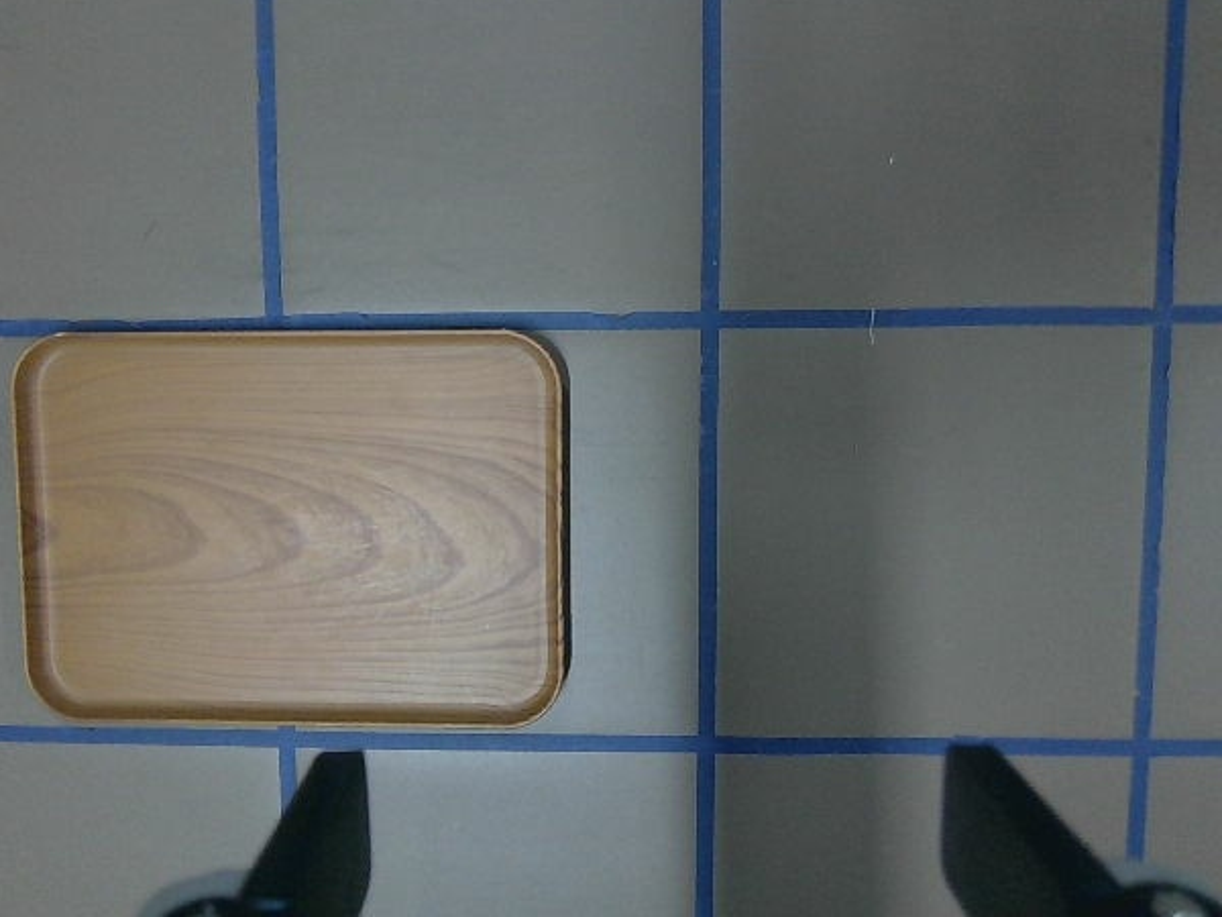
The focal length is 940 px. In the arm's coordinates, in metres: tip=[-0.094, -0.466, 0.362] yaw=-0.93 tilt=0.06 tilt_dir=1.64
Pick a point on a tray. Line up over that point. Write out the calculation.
Tray: pixel (288, 528)
Going straight down, the gripper lands at: (634, 487)
Offset right in the image ~ -0.196 m
Offset up in the image ~ -0.024 m
Image right, in the arm's axes = (cos(yaw), sin(yaw)) = (cos(-0.93), sin(-0.93)) = (0.598, -0.802)
Image up, in the arm's axes = (-sin(yaw), cos(yaw)) = (0.802, 0.598)
Move = offset right * image right + offset up * image up = -0.196 * (0.598, -0.802) + (-0.024) * (0.802, 0.598) = (-0.136, 0.143) m
Goal = tip + move = (-0.094, -0.466) + (-0.136, 0.143) = (-0.230, -0.323) m
Distance to move = sqrt((-0.136)**2 + 0.143**2) = 0.197 m
Lined up already (within 0.02 m)? 0.197 >= 0.02, so no
